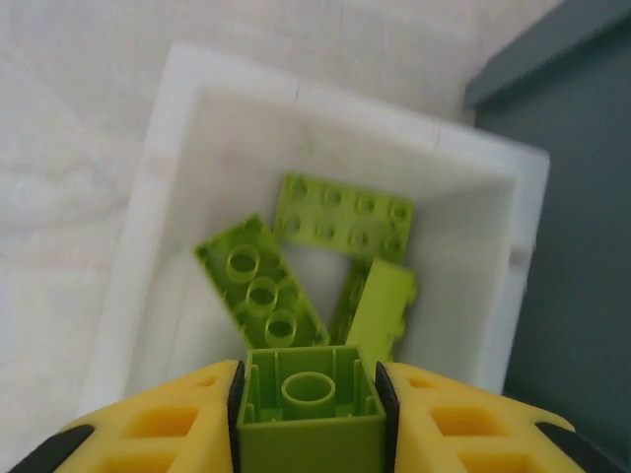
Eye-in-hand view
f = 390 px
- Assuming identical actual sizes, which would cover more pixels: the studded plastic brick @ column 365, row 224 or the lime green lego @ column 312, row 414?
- The lime green lego
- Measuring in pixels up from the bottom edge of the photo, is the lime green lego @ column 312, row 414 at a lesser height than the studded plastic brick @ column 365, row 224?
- Yes
